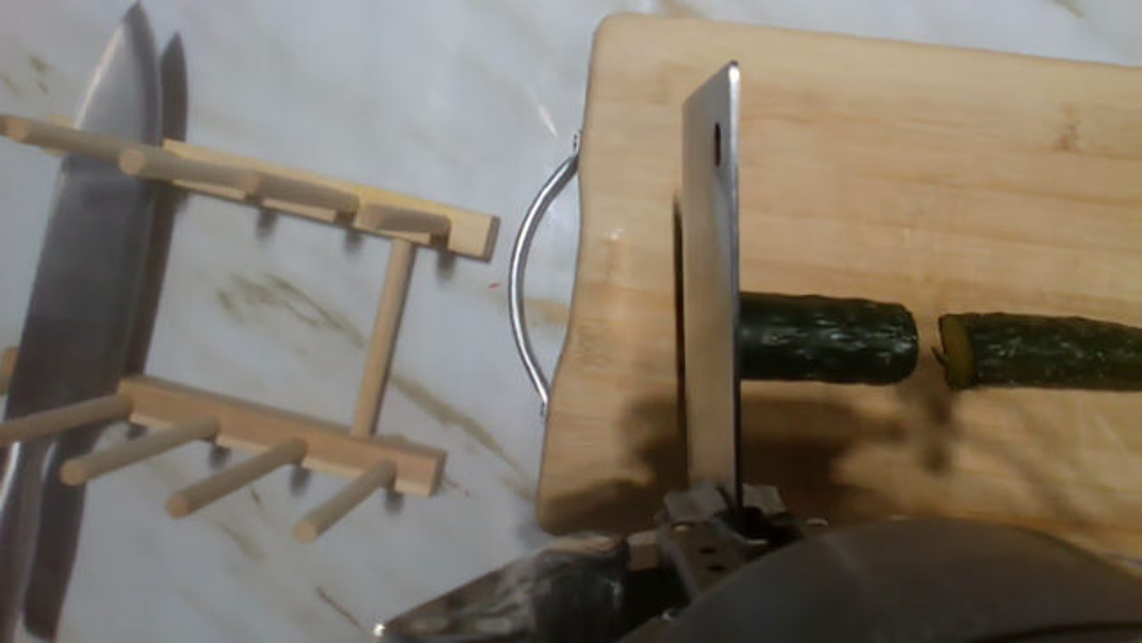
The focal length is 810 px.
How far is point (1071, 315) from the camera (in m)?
0.348
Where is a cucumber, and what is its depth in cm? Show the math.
Location: (1041, 352)
Endpoints: (1039, 385), (1040, 316)
Apparent size = sqrt((1040 - 1039)^2 + (385 - 316)^2) = 69 px
True size: about 2.8 cm
Depth = focal length * true size / apparent size = 810 * 2.8 / 69 = 32.9 cm
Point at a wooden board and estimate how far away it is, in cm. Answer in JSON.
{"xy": [1001, 197], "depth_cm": 34.7}
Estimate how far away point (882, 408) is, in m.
0.355
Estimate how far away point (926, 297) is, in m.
0.351
